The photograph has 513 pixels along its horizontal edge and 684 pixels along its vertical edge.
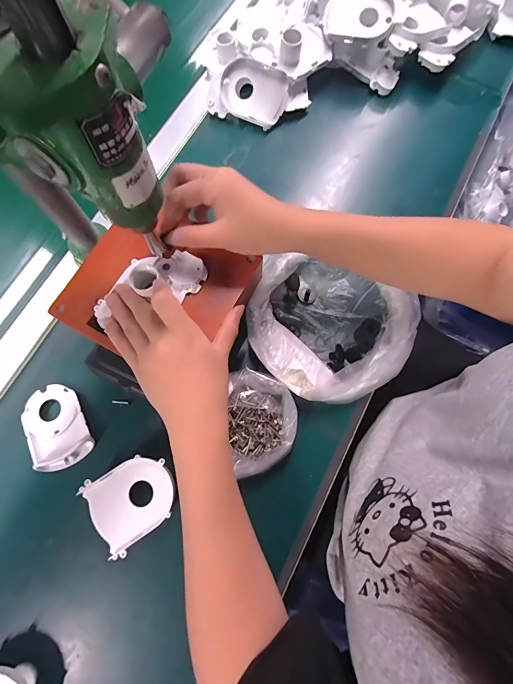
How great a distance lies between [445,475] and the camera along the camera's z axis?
0.267 m

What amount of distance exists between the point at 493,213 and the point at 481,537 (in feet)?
1.995

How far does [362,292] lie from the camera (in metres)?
0.395

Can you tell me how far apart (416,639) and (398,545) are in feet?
0.165

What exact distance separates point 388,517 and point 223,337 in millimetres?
190

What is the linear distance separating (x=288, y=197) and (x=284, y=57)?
0.572 feet

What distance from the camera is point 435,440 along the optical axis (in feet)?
0.989

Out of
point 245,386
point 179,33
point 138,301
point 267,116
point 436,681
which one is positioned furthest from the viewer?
point 179,33

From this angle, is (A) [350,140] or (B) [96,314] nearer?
(B) [96,314]

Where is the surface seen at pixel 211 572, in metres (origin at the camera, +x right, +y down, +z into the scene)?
(-0.034, 0.176, 0.266)

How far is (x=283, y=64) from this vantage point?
0.439 meters

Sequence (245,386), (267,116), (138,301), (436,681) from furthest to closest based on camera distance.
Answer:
1. (267,116)
2. (245,386)
3. (138,301)
4. (436,681)

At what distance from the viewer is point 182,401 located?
0.276m

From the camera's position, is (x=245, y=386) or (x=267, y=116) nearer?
(x=245, y=386)

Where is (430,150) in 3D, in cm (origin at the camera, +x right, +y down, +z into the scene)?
(22.9, -25.3, 45.7)

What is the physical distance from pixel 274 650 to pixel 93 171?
329 mm

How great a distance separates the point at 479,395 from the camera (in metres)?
0.273

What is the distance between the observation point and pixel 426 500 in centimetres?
24.8

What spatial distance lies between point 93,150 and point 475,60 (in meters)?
0.583

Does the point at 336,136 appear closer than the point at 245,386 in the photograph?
No

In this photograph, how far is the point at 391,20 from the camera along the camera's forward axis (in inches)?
17.22

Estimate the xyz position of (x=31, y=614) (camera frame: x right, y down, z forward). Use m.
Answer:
(-0.210, 0.255, 0.324)

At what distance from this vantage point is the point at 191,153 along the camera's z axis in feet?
1.526
